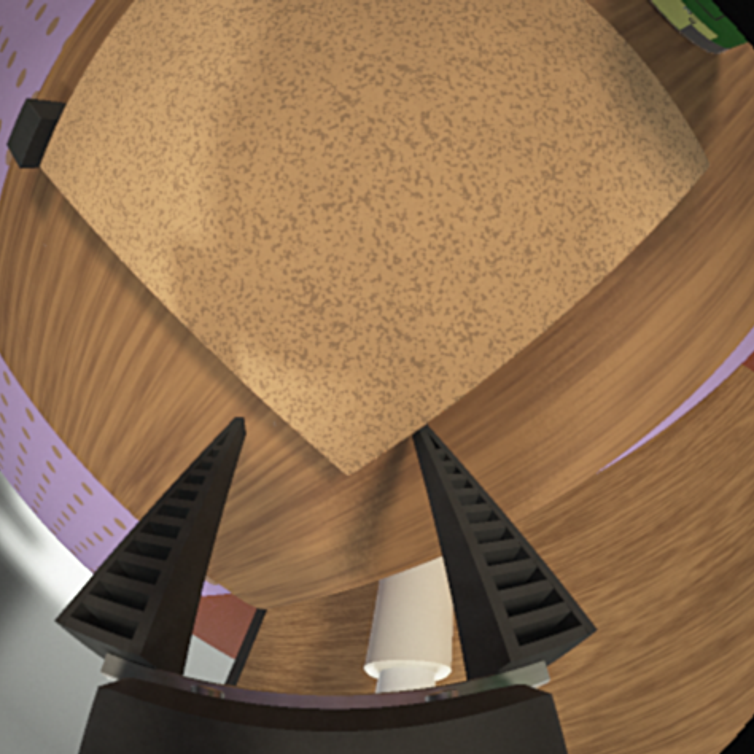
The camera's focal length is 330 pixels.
how far the block located at (42, 142) from gripper fingers
Report lengths in m. Leave out the unit.
Answer: 0.207
Within 0.03 metres, is the end effector aimed at point (334, 495)?
Answer: no
fingertips to point (317, 462), forward component along the tool axis only, in m? Leave out the unit.
Answer: 0.016
Sideways and up-down adjustment to point the claw at the box located at (369, 188), in m? Leave out the unit. Count right and up as positive.
Answer: 0.012, 0.087
In this picture, how far from the camera is the box located at (369, 188), in m? Leave out the unit.
Answer: 0.084
left/right distance from the fingertips to point (317, 462)
Report lengths in m. Leave out the unit. Use signs: + is right.
Answer: -0.006
